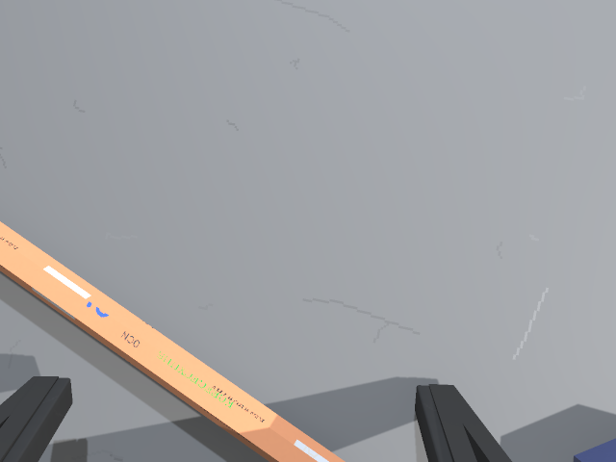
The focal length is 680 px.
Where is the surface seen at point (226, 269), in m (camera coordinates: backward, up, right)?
(-0.133, -0.008, -0.016)

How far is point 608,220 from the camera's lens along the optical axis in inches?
4.98

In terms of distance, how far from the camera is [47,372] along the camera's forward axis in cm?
13.5

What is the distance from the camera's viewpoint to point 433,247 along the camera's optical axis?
0.425 feet

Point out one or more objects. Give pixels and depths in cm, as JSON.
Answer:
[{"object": "pencil", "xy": [117, 327], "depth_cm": 12.7}]

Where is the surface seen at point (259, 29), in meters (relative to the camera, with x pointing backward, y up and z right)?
(-0.137, 0.041, -0.010)

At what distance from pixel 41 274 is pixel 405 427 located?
75mm

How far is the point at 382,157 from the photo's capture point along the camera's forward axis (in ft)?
0.433

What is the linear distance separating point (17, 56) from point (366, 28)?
73 mm

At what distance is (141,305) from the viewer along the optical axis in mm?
134

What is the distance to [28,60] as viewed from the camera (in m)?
0.142

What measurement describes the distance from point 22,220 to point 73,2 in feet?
0.154

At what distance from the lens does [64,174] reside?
0.139 meters

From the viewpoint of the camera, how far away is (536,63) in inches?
5.15

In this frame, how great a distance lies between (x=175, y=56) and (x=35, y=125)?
0.107 ft
